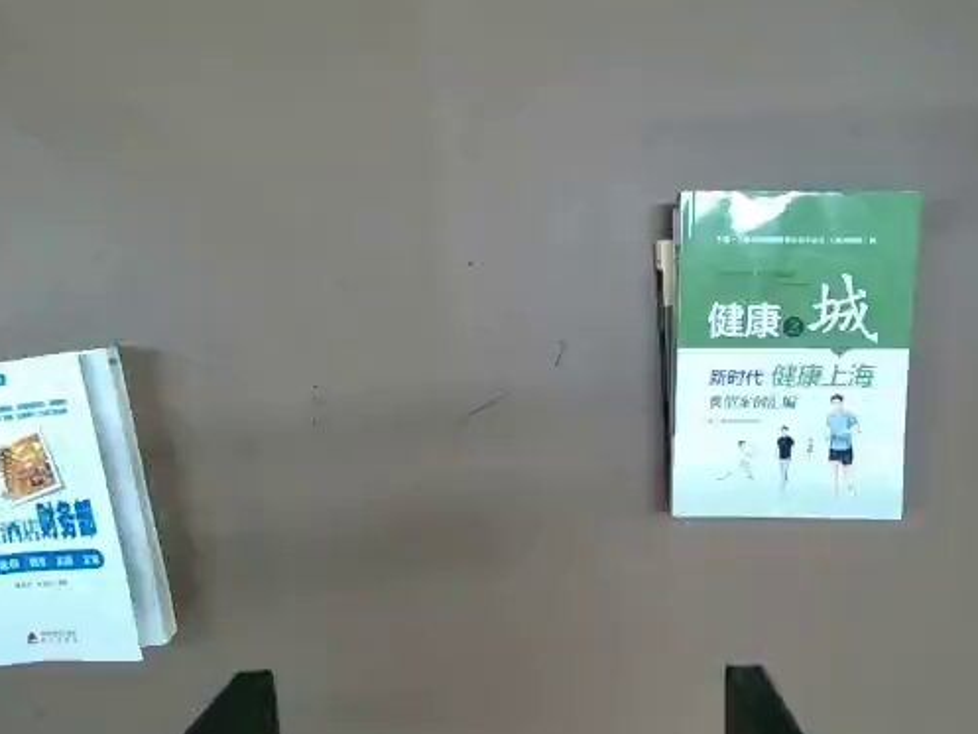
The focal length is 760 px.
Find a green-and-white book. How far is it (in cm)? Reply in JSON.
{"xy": [790, 351], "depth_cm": 55.3}
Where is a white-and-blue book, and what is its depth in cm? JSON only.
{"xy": [48, 508], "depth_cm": 57.2}
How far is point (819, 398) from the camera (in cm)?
55.6
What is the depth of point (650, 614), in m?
0.620
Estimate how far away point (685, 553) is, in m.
0.614
